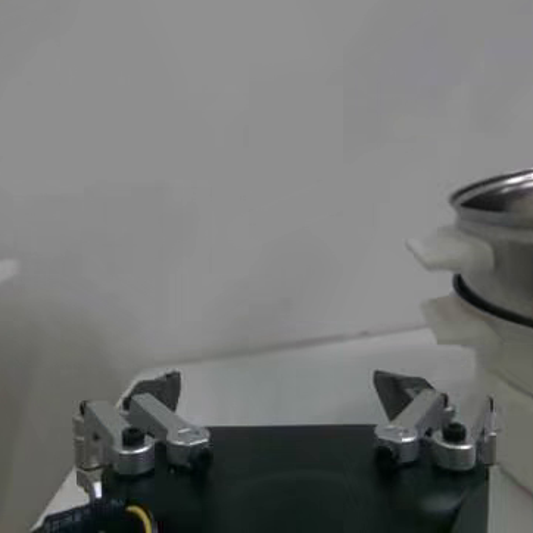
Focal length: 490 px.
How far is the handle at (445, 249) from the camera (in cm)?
35.1
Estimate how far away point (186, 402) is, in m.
0.620
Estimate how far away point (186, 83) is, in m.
0.662
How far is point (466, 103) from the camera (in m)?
0.629
